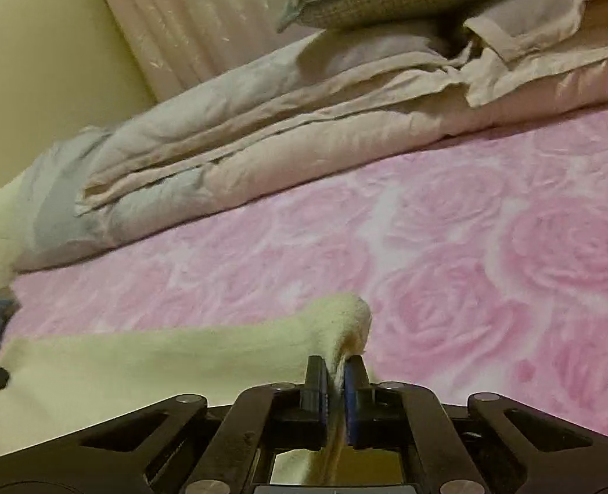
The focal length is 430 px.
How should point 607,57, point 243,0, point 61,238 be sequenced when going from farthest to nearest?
point 243,0 > point 61,238 > point 607,57

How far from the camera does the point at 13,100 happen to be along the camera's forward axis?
1.433m

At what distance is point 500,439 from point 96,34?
7.576ft

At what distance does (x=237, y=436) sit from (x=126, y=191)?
2.497 feet

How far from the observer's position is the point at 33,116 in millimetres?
1518

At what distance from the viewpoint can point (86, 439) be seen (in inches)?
2.72

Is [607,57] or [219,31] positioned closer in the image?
[607,57]

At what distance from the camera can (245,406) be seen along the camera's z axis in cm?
8.7

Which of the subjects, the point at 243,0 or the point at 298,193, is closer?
the point at 298,193

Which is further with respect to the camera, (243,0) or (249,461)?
(243,0)

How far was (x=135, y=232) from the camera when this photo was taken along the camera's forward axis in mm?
748

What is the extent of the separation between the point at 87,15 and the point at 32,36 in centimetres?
35.2

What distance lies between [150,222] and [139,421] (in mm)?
693

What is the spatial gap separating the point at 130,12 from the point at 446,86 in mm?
1905

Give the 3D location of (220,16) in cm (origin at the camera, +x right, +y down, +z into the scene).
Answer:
(-38.1, -103.8, 172.5)

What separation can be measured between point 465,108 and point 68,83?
1835 millimetres

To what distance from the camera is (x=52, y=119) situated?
160.1cm

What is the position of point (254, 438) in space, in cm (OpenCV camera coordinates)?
(-0.9, 3.5, 7.3)

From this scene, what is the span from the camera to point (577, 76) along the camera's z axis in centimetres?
39.3

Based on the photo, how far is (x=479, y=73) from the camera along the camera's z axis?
46.4cm

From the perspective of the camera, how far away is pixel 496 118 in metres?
0.467

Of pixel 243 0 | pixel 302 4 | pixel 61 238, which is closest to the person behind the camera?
pixel 302 4

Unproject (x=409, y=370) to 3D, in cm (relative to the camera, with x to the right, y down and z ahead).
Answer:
(6.6, 7.6, 25.6)
